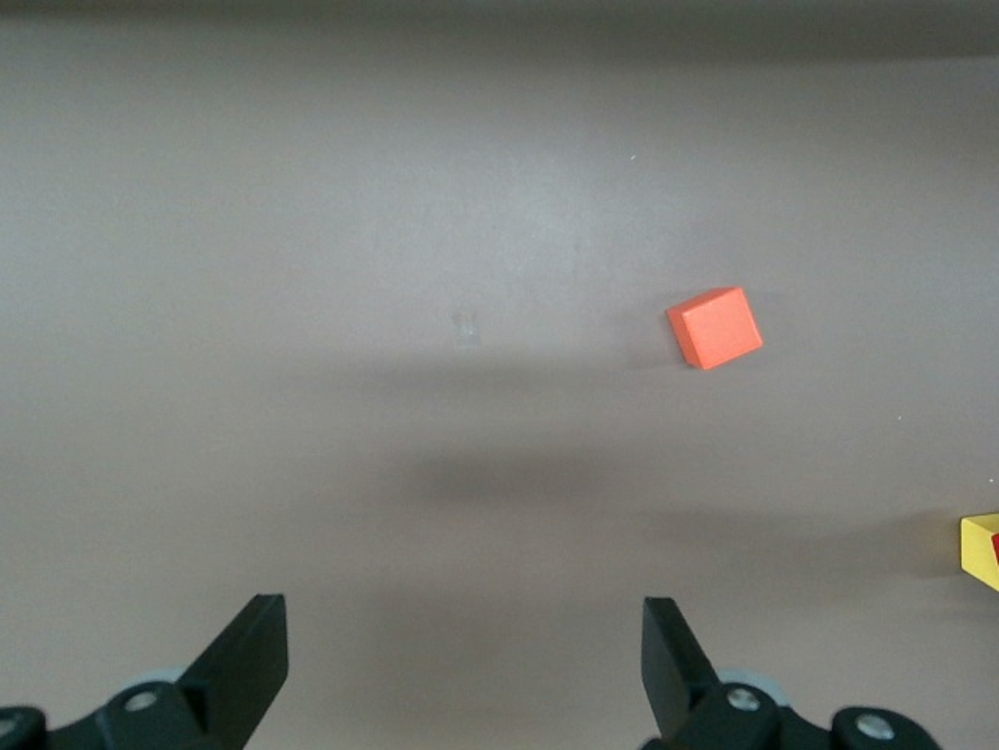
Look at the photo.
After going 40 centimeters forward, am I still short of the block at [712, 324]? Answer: no
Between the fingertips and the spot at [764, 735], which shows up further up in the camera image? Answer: the fingertips
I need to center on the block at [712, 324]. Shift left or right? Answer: right
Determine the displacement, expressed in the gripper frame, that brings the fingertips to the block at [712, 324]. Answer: 16.7 centimeters to the right; 8.0 centimeters up; 30.2 centimeters forward
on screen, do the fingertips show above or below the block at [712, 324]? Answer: below
